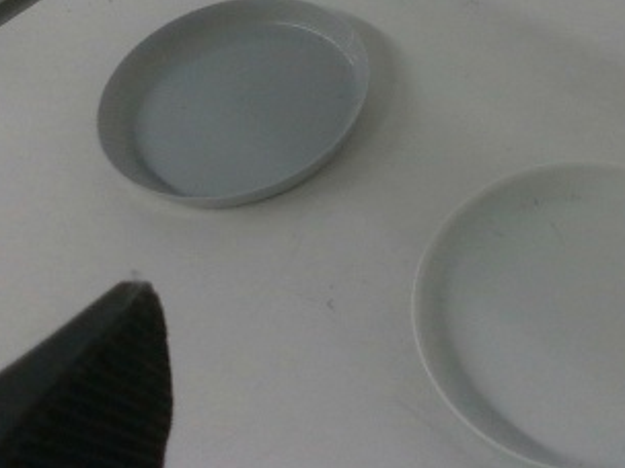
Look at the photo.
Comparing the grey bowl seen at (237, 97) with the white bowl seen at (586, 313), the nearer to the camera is the white bowl.
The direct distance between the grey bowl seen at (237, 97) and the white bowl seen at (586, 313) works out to 0.27 m.
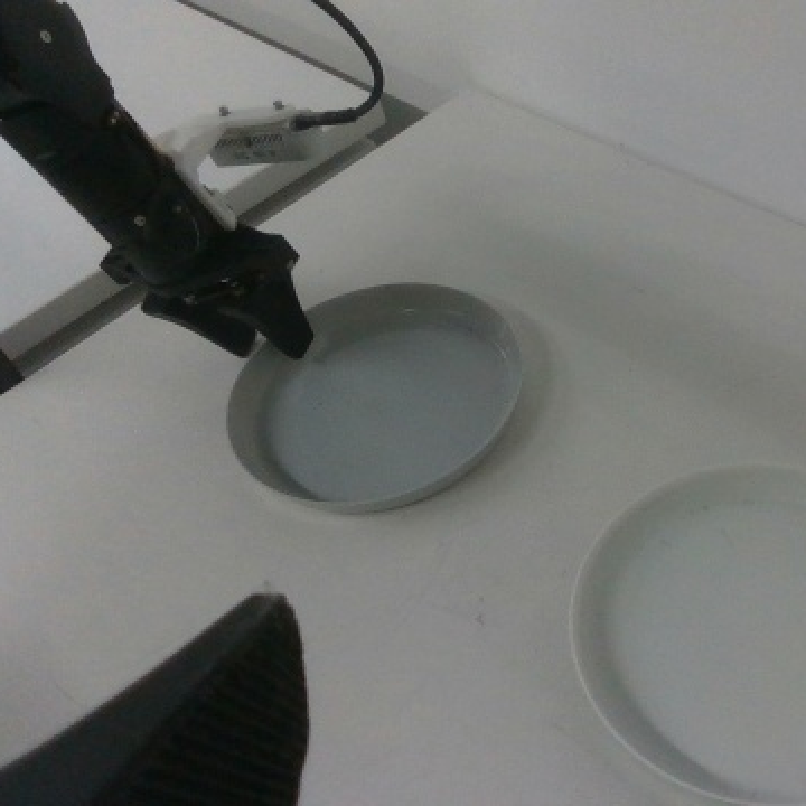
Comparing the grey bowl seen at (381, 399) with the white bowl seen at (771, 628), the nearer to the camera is the white bowl.
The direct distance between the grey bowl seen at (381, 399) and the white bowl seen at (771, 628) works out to 0.27 m.
